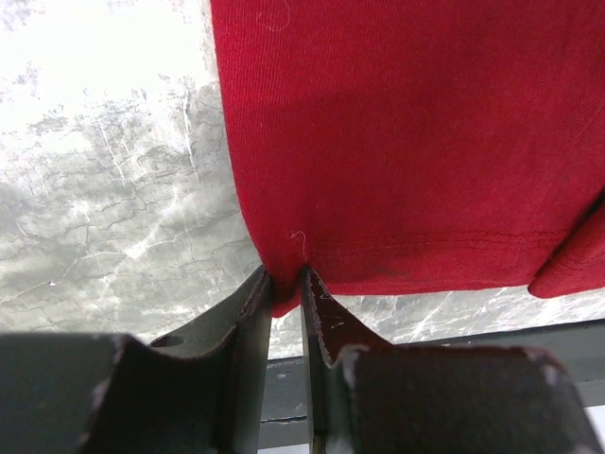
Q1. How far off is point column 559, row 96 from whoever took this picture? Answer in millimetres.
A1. 104 millimetres.

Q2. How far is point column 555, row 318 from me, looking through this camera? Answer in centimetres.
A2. 19.4 centimetres.

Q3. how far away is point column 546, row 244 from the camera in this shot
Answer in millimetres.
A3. 144 millimetres.

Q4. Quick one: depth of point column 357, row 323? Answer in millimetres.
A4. 88 millimetres.

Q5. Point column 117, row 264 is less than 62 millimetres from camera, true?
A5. No.

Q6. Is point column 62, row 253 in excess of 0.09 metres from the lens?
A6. Yes.

